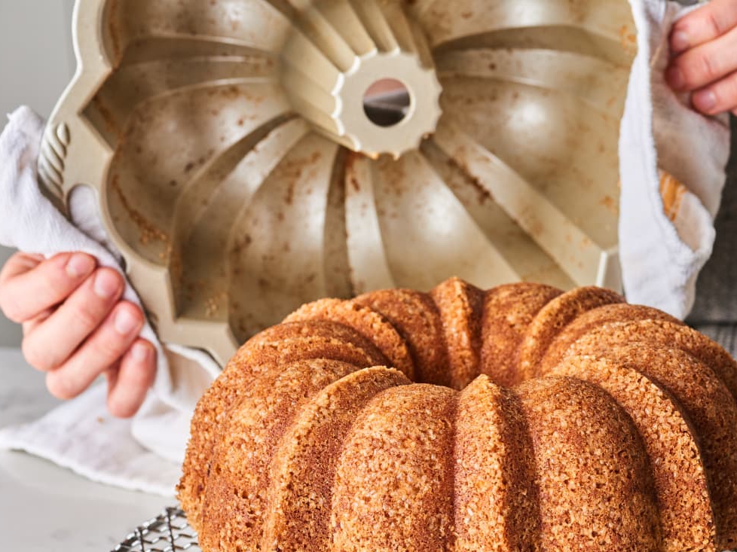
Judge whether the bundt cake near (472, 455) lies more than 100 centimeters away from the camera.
No
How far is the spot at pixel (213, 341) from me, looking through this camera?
Close to 81.2 centimeters.
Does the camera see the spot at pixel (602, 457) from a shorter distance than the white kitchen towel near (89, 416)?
Yes
